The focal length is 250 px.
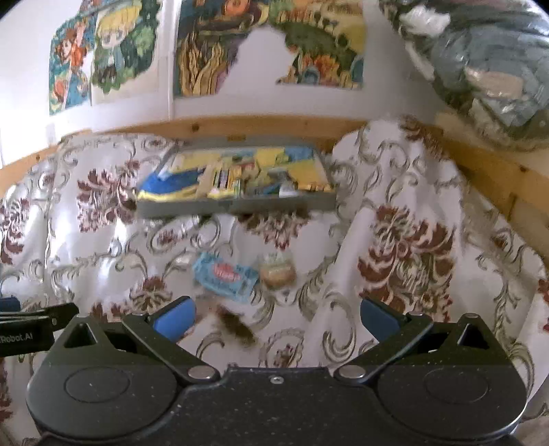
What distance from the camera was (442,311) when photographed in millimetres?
239

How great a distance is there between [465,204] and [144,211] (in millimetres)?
529

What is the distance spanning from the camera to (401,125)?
1.460 feet

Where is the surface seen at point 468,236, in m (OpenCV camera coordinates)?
(0.247, 0.000, 0.265)

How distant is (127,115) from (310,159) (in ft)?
1.89

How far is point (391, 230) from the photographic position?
34.1cm

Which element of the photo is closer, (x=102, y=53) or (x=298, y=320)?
(x=298, y=320)

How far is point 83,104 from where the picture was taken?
1.938 ft

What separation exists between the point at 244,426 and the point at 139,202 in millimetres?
444

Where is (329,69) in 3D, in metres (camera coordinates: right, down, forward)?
(0.141, -0.457, 0.585)

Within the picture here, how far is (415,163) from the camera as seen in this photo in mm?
381

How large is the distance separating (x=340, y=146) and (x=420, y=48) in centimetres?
31.3

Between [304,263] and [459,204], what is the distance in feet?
0.81

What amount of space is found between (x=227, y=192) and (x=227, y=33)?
503 mm

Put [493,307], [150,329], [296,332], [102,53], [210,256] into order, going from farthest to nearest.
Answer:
[102,53] > [210,256] > [296,332] > [493,307] > [150,329]

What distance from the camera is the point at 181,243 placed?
0.38 m

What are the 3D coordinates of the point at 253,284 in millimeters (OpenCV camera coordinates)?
(-33, 67, 353)

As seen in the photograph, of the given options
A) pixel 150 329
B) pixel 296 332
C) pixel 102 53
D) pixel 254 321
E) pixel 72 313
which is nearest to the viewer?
pixel 150 329

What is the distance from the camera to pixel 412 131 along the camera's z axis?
1.418ft

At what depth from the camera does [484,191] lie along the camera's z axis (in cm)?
39.9

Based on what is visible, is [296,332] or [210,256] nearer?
[296,332]

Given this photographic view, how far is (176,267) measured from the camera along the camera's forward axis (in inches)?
14.23

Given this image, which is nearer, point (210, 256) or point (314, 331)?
point (314, 331)
